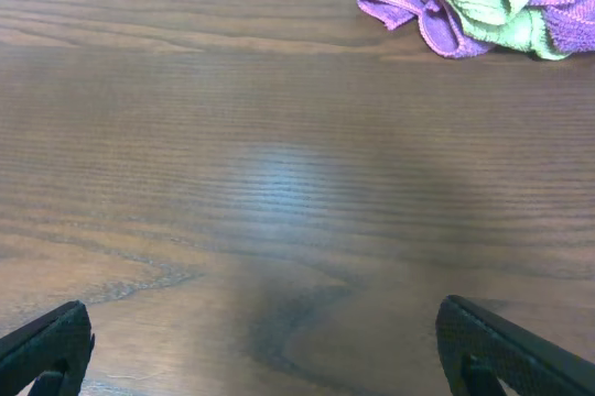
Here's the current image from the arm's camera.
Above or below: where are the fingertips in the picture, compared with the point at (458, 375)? Above.
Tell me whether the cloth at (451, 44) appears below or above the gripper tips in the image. Above.
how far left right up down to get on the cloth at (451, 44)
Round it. Right 0.15 meters, up 0.06 meters.
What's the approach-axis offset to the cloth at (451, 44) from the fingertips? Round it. Roughly 0.22 meters.
